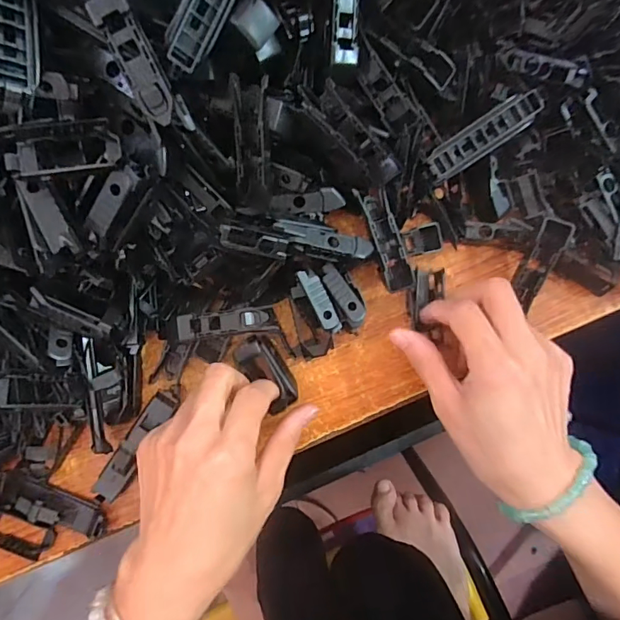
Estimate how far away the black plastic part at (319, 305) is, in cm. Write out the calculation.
Edges: (303, 270), (336, 332)
Physical size ≈ 4.3 cm
Apparent size = √((336 − 303)² + (332 − 270)²) = 70 px
Focal length ≈ 460 px
Distance = focal length × physical size ÷ apparent size = 460 × 4.3 ÷ 70 = 28.3 cm
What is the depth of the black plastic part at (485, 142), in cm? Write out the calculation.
Edges: (430, 173), (541, 96)
Physical size ≈ 8.2 cm
Apparent size = √((541 − 430)² + (173 − 96)²) = 135 px
Distance = focal length × physical size ÷ apparent size = 460 × 8.2 ÷ 135 = 27.9 cm
